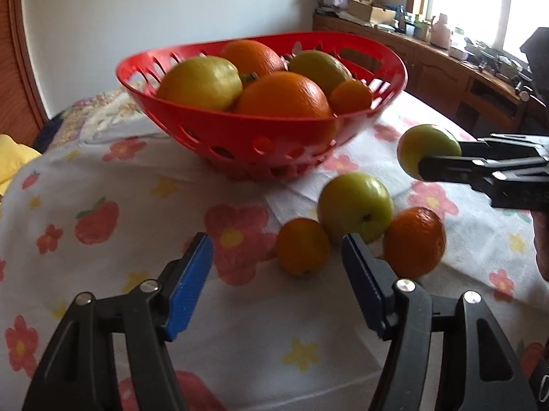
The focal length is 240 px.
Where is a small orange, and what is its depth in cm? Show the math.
Position in the image: (302, 246)
Edge pixels: (274, 252), (328, 240)
Apparent size = √((328 - 274)² + (252 - 240)²) = 55 px
Actual size ≈ 3.2 cm
Depth = focal length · actual size / apparent size = 240 · 3.2 / 55 = 14.0 cm
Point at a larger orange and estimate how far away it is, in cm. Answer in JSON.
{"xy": [415, 242], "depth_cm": 12.2}
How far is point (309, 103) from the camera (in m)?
0.165
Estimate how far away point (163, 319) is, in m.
0.061
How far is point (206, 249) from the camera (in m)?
0.106
